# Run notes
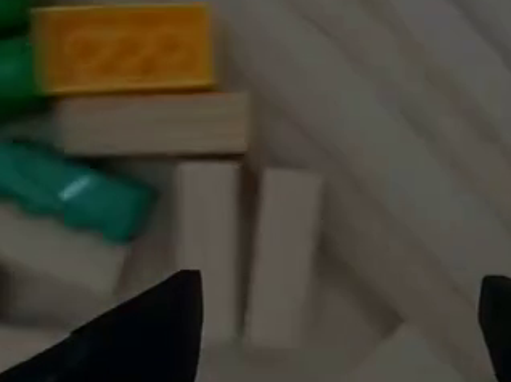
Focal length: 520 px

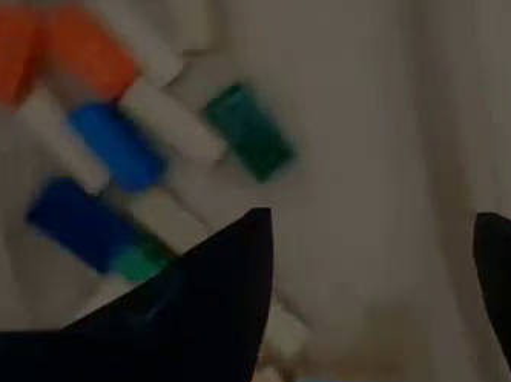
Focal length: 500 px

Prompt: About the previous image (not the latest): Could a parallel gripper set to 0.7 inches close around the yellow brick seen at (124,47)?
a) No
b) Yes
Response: a

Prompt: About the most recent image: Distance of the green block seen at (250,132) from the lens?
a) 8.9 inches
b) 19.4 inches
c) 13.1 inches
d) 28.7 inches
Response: c

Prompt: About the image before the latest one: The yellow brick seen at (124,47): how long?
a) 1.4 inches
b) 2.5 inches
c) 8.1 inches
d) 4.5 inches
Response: b

